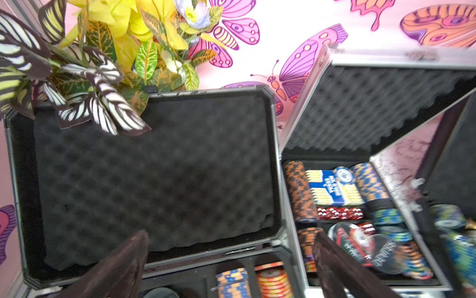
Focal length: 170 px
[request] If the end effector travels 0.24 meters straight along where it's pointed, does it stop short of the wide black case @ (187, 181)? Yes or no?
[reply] No.
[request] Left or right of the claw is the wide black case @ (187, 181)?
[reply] Left.
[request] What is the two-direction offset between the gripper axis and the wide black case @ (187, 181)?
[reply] 0.060 meters to the left; 0.060 meters down.
